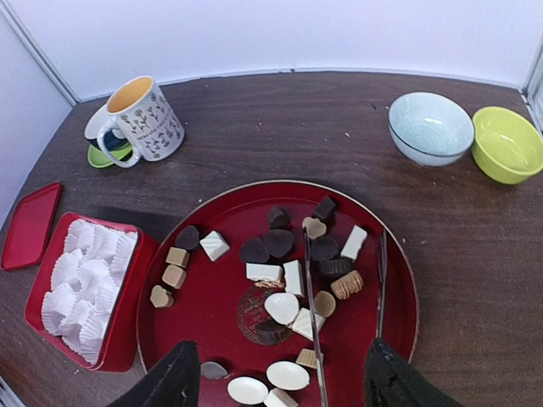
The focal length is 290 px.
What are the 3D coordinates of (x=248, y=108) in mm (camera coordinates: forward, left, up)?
(470, 46, 158)

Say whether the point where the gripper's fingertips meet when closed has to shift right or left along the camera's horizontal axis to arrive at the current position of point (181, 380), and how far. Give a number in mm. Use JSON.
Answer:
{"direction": "left", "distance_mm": 32}

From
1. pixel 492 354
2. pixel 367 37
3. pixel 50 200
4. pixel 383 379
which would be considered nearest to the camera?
pixel 383 379

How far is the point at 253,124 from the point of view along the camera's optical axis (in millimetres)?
444

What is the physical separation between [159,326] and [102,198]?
26.6 centimetres

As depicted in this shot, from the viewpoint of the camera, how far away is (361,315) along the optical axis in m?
0.27

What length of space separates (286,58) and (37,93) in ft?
2.37

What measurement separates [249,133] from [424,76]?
32.5 centimetres

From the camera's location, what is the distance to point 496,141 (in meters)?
0.32

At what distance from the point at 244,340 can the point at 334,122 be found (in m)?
0.32

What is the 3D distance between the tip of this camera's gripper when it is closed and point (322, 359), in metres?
0.18

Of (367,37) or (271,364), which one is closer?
(271,364)

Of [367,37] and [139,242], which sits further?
[367,37]

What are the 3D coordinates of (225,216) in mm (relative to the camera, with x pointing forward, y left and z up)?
(360, 63, -19)

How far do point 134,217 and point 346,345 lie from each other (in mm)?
339

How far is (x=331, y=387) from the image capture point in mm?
234

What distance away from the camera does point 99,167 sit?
481 mm

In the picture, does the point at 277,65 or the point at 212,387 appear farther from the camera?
the point at 277,65

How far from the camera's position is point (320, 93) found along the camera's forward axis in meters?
0.45

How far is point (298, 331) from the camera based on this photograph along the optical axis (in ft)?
0.85

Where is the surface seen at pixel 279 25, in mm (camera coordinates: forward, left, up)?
(449, -7, 315)

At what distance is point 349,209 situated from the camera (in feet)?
1.03

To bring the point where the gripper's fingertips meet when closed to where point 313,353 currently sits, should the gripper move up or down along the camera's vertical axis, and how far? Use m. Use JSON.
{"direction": "down", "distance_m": 0.087}

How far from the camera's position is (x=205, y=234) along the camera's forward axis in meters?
0.35

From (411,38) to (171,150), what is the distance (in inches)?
17.69

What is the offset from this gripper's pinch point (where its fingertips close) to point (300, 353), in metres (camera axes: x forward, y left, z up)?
(0.157, -0.022, -0.090)

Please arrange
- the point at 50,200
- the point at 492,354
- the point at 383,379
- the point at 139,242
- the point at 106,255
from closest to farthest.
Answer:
the point at 383,379, the point at 492,354, the point at 139,242, the point at 106,255, the point at 50,200
